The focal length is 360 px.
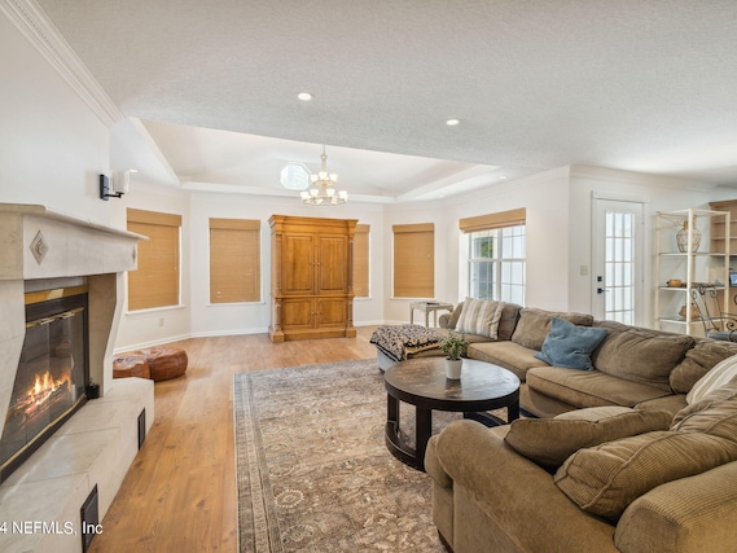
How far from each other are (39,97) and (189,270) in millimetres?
4554

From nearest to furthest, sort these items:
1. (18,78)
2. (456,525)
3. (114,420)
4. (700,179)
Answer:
(456,525) → (18,78) → (114,420) → (700,179)

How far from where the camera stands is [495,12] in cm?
168

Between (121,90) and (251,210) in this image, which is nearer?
(121,90)

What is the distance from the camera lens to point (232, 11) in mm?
1712

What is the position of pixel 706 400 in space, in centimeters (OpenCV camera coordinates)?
(125, 46, 133)

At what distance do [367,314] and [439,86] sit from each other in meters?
5.34

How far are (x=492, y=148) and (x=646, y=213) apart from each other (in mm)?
2767

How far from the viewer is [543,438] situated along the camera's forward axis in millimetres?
1182

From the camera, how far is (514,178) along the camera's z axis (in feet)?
16.8

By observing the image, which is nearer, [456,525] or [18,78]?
[456,525]

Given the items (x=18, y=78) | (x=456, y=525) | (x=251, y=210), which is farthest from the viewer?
(x=251, y=210)

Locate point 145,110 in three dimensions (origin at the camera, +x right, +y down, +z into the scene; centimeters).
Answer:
(-171, -128, 284)

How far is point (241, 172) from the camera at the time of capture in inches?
246

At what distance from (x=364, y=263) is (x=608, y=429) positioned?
622 cm

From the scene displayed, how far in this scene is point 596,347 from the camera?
2.86 meters

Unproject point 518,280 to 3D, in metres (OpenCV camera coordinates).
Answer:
(2.29, 0.06, 5.51)

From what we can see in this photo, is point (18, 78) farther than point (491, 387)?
No

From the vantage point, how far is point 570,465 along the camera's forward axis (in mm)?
1055

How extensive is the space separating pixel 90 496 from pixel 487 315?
356 centimetres

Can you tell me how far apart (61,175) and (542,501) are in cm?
276

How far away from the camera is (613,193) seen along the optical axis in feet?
15.2

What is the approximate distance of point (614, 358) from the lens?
267 centimetres
